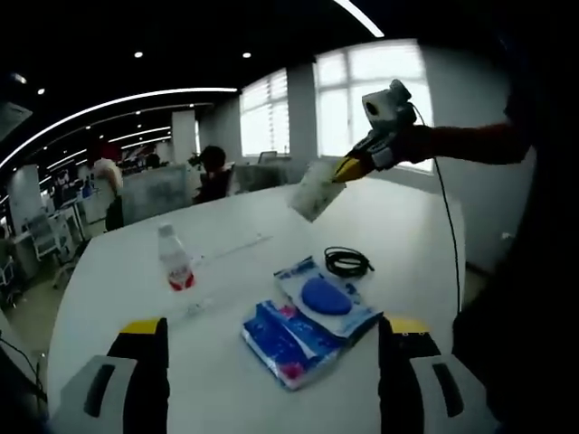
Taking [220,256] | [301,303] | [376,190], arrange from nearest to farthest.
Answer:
[301,303] < [220,256] < [376,190]

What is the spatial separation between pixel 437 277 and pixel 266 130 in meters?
4.301

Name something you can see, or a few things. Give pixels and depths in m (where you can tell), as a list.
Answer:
- small water bottle [175,259]
- coiled black cable [347,262]
- packet [314,189]: 0.283 m

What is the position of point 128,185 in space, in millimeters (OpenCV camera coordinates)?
(-955, -265, 884)

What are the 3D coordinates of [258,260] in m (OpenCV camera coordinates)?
(-0.064, 0.085, 0.501)

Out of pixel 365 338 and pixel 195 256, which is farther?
pixel 195 256

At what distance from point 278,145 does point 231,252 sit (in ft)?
12.123

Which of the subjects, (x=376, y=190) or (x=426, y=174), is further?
(x=426, y=174)

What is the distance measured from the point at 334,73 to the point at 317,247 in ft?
10.055

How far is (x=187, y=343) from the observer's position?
0.860 ft

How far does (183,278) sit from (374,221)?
0.675 metres

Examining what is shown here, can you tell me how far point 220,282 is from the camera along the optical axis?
16.59 inches

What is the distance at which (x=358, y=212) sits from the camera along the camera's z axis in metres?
0.806

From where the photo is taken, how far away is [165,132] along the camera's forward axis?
494.9 centimetres

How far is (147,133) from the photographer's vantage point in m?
4.561

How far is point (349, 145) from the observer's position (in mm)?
2541

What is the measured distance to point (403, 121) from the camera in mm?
213

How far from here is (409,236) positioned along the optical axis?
0.570 meters
